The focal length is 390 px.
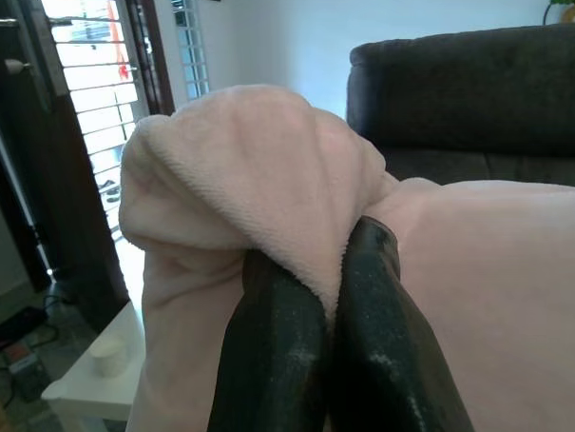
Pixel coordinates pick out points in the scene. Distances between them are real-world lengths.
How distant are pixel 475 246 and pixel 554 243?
0.018 m

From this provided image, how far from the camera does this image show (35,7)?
0.779 meters

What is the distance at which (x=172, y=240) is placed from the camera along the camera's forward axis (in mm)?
92

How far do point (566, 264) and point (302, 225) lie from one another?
0.068 meters

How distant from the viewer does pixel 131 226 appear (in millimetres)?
99

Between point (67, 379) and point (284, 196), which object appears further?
point (67, 379)

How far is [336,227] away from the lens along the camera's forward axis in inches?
2.85

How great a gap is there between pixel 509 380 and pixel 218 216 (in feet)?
0.230

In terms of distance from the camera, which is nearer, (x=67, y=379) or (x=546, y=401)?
(x=546, y=401)

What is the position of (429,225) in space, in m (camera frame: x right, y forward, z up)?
(0.040, 0.109, -0.003)

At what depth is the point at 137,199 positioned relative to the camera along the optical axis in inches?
3.79

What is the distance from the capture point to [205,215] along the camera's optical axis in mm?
81

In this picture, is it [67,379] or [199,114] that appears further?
[67,379]

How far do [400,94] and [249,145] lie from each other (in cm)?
73.6

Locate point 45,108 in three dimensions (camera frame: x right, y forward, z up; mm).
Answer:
(-562, 879, 250)

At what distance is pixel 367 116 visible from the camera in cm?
77.6

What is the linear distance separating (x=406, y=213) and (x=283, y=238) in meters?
0.060

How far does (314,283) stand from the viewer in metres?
0.062

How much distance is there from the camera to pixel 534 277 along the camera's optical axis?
91 millimetres

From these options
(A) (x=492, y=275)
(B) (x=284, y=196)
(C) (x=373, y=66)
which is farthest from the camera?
(C) (x=373, y=66)

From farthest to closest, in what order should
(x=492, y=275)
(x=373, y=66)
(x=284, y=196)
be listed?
(x=373, y=66), (x=492, y=275), (x=284, y=196)

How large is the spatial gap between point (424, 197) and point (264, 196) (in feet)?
0.225

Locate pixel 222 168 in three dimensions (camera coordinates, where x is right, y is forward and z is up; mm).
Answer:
(-13, 75, 9)
